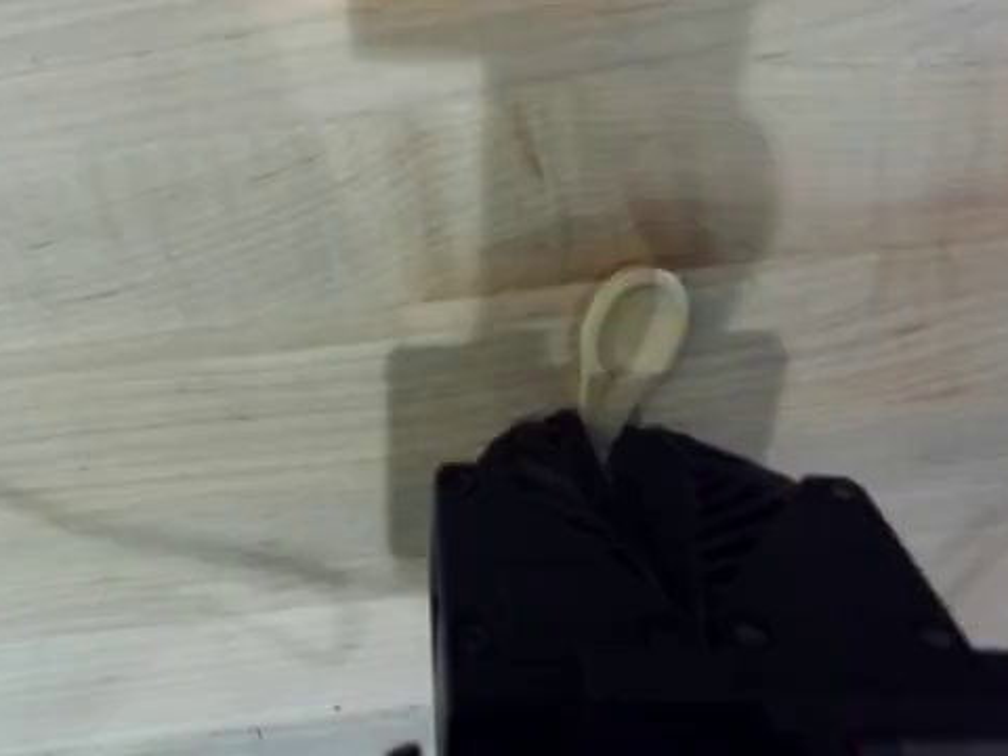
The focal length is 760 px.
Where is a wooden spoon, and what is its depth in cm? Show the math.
Location: (626, 351)
Opposite edges: (576, 331), (661, 377)
Span in pixels = √((661 − 576)² + (377 − 331)²) = 97 px
Physical span ≈ 2.4 cm
Distance from the camera = focal length × physical span / span in pixels = 760 × 2.4 / 97 = 18.8 cm
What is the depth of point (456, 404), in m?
0.205
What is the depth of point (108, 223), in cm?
18.2
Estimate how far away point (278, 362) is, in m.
0.198
